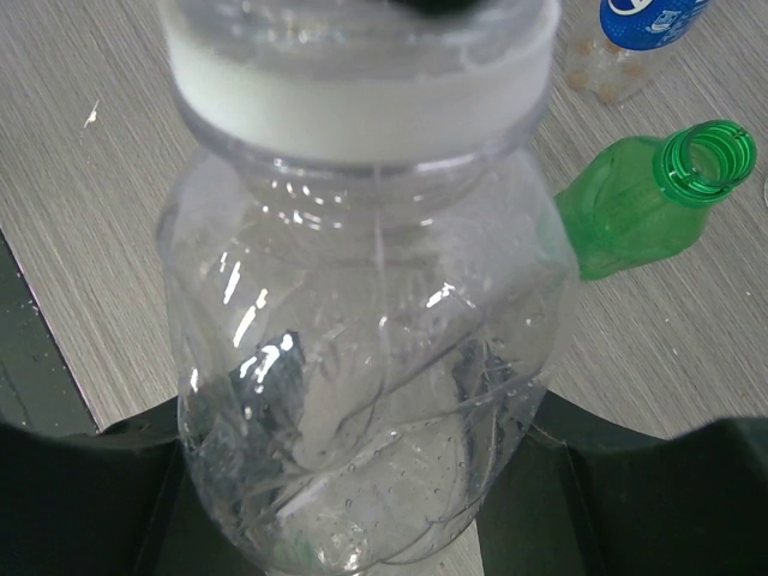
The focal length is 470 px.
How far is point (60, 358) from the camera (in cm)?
33.4
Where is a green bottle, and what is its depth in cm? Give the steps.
Pixel: (636, 209)
Edge pixels: (644, 137), (680, 251)
Apparent span = √((680 − 644)² + (251 − 137)²) = 120 px
Actual span ≈ 5.5 cm
Depth = focal length × actual span / apparent span = 470 × 5.5 / 120 = 21.5 cm
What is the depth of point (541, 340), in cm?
32.3
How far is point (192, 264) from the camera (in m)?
0.34
